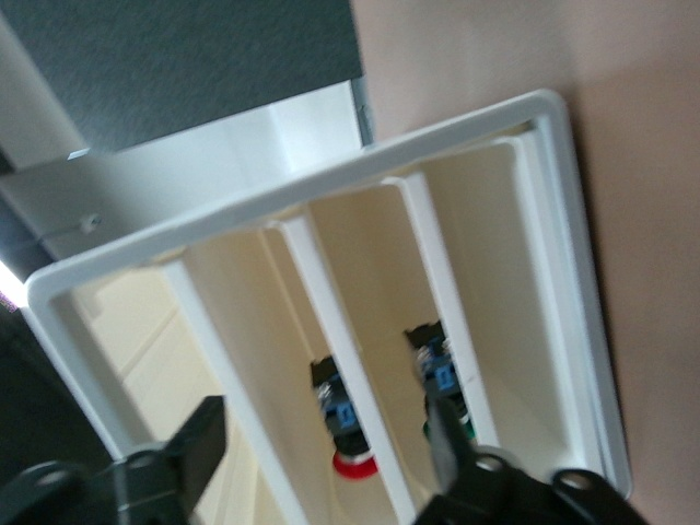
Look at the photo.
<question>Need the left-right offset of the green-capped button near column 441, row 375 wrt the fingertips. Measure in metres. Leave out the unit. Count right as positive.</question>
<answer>+0.066</answer>
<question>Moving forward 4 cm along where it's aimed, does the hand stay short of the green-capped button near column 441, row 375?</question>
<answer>yep</answer>
